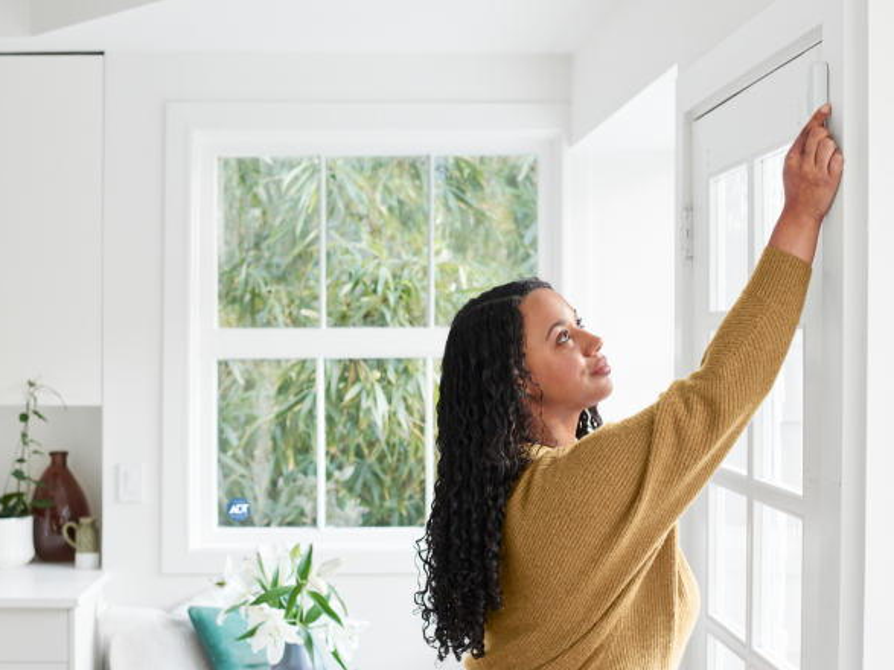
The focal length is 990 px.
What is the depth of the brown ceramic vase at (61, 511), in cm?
306.8
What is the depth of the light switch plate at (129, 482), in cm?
295.9
